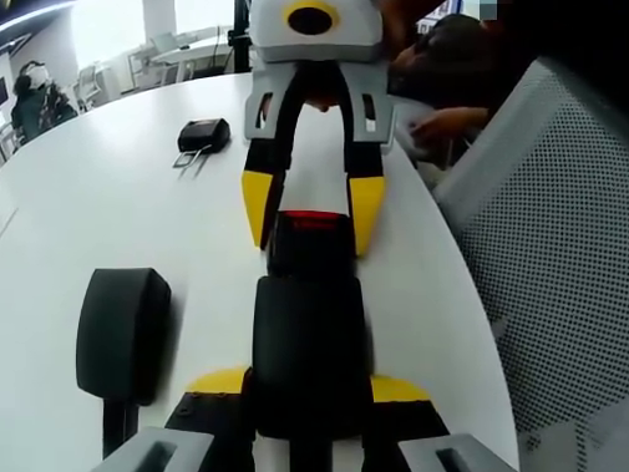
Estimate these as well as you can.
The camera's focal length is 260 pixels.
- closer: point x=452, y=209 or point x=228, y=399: point x=228, y=399
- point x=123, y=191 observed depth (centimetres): 21.3
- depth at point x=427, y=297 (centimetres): 15.4
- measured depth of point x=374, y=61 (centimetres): 14.2
